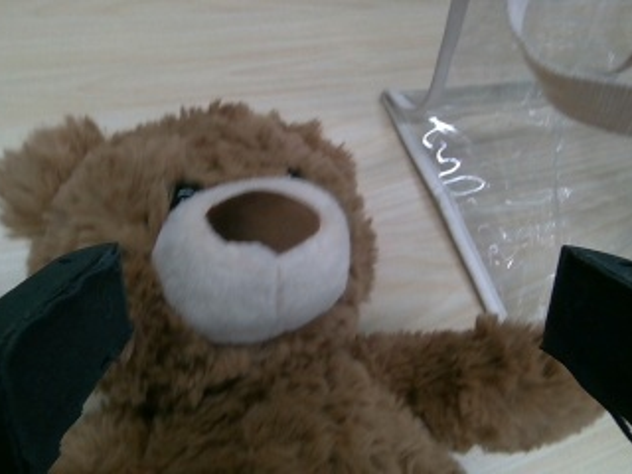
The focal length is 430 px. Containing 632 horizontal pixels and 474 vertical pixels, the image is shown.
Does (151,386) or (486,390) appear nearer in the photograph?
(151,386)

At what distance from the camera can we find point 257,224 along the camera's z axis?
127mm

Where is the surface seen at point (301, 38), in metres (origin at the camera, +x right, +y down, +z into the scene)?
(-0.012, -0.155, 0.334)

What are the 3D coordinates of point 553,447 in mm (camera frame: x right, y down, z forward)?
(136, 121, 250)

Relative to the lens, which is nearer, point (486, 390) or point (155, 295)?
point (155, 295)

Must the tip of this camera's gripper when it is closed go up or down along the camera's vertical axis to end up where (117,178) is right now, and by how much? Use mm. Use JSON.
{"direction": "up", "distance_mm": 26}

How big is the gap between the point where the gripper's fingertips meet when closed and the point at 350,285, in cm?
4.6

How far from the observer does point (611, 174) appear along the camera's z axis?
14.14 inches

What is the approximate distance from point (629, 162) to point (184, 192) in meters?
0.390

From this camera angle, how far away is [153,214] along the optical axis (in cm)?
12.8

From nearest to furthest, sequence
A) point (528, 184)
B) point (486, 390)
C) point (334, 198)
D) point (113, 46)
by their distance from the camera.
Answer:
1. point (334, 198)
2. point (486, 390)
3. point (113, 46)
4. point (528, 184)

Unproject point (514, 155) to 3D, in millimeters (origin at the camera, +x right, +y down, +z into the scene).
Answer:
(154, -64, 340)

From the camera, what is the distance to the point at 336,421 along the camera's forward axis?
135 mm

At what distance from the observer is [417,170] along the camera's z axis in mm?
309

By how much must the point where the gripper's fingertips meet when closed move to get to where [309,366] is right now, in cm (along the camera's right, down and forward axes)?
(-0.7, 3.6, 2.9)

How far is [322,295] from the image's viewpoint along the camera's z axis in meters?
0.133

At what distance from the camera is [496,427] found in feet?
0.558

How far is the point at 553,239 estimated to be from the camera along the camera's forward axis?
0.315m

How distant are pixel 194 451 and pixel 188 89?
0.767ft

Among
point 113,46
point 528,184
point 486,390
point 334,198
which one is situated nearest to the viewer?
point 334,198

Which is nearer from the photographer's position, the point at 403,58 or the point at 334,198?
the point at 334,198

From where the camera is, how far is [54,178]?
5.98 inches

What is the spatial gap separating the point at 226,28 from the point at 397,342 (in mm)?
260

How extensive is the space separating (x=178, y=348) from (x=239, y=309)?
0.024m

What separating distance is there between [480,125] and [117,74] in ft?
0.888

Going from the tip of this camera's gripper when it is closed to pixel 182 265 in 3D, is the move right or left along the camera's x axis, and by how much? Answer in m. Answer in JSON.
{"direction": "left", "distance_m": 0.043}

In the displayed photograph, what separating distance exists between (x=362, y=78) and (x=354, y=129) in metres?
0.052
